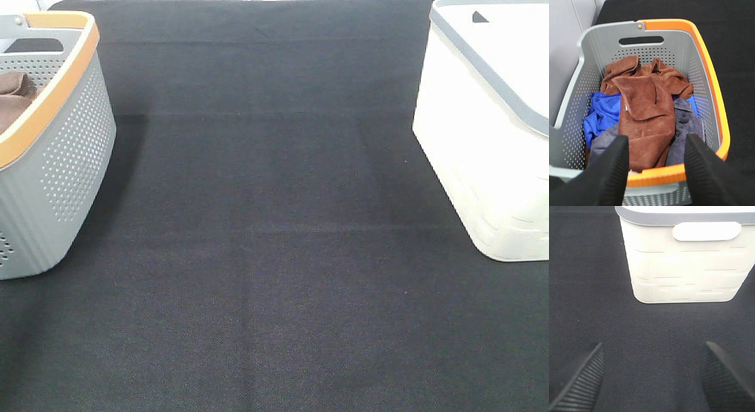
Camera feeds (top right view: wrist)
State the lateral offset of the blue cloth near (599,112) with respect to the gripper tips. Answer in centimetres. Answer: 11.6 cm to the left
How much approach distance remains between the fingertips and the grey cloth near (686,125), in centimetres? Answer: 28.6 cm
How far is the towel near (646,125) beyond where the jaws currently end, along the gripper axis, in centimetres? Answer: 27.2 cm
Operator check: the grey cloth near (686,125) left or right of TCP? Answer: right
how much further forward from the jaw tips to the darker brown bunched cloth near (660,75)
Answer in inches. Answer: 16.8 in
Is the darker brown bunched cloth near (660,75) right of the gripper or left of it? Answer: right
